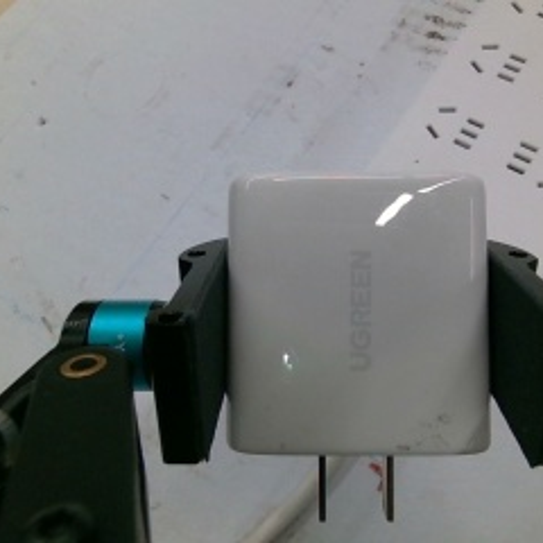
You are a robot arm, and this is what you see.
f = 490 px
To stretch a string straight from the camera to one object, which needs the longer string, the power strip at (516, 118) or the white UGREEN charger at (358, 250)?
the power strip
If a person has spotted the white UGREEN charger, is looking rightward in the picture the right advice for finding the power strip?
yes
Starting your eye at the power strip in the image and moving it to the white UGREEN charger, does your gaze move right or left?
left
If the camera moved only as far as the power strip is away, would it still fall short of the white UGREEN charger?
no
